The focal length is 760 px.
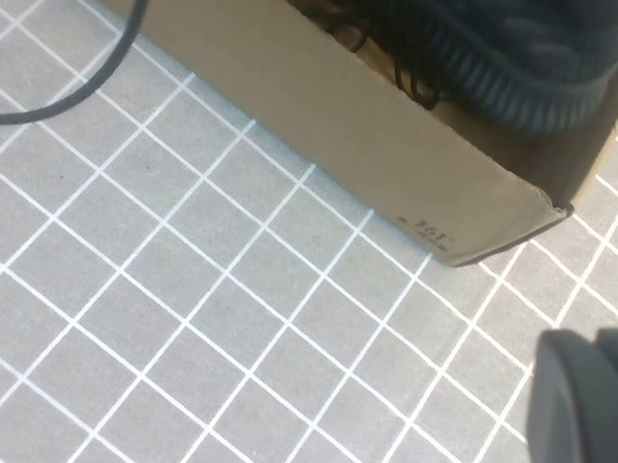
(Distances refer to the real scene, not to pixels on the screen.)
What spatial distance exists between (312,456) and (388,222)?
156mm

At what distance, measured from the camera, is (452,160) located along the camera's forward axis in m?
0.405

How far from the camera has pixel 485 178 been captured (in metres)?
0.401

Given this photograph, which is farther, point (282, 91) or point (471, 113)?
point (471, 113)

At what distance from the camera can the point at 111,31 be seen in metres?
0.481

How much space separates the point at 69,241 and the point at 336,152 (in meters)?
0.166

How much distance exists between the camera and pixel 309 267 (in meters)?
0.475

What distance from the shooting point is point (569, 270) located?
1.741 ft

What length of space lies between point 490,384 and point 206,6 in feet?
0.944

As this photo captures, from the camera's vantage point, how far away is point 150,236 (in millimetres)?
450

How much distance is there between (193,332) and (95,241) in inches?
3.05

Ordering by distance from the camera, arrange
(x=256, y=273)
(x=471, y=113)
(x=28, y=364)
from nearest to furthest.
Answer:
(x=28, y=364) → (x=256, y=273) → (x=471, y=113)

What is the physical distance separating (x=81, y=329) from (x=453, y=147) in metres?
0.225

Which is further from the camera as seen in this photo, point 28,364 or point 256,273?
point 256,273

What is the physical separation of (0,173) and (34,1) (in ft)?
0.373

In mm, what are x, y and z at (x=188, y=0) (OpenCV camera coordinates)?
(-67, -128, 427)

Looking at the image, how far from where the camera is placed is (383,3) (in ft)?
1.476

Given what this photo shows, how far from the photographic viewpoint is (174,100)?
0.480m

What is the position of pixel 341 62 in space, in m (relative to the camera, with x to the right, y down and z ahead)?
(0.017, -0.086, 0.393)

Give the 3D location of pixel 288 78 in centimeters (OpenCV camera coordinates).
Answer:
(-1.1, -8.6, 43.0)

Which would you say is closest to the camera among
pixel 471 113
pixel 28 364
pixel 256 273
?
pixel 28 364

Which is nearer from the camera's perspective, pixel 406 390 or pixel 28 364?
pixel 28 364

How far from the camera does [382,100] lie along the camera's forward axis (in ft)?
1.304
